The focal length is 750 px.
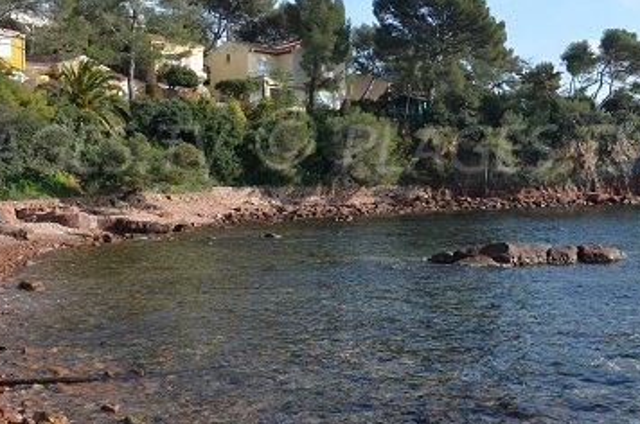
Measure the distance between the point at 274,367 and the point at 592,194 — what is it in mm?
62031

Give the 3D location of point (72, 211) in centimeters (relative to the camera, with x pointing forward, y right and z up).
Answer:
(4288, -1393, 7)

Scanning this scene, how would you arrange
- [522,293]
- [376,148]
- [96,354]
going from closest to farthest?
[96,354] < [522,293] < [376,148]

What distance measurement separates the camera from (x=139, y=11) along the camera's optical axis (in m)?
58.4

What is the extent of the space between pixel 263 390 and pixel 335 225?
35399mm

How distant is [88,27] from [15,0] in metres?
5.08

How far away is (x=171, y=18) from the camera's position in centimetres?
5918

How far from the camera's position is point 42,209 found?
4362 centimetres

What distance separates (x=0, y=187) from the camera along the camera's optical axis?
4551 cm

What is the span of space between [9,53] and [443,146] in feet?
123

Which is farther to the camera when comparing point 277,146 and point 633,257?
point 277,146

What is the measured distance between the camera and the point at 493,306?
2241 centimetres

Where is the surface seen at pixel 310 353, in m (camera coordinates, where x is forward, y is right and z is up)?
(16.70, -0.21, -3.09)

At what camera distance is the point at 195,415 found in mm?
12699

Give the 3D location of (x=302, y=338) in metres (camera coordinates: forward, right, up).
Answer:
(18.02, -0.40, -3.00)

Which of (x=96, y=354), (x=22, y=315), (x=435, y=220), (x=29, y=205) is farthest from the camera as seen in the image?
(x=435, y=220)

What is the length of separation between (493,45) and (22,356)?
63830 millimetres

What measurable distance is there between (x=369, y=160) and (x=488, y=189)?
44.8 ft

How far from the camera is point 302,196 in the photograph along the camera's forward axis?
200 ft

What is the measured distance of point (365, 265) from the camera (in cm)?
3116

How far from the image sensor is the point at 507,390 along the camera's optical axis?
14.1 m

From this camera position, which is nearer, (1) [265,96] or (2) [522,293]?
(2) [522,293]
